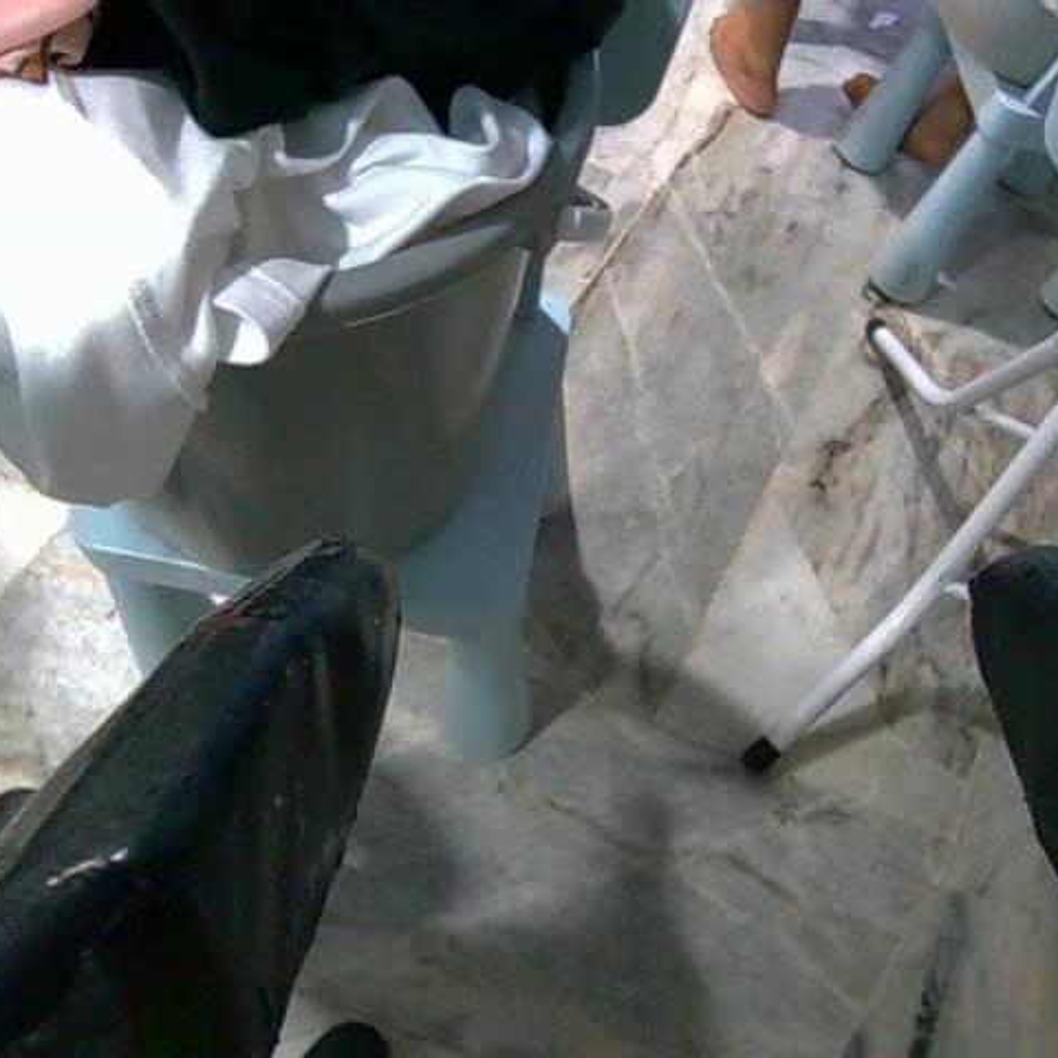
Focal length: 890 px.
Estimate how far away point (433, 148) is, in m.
0.285
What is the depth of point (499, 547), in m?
0.571
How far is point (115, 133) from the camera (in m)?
0.256
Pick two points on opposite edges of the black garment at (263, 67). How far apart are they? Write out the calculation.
True span ≈ 15.4 cm
Edge pixels: (91, 67), (567, 67)
Span in pixels = 567 - 91 = 476 px
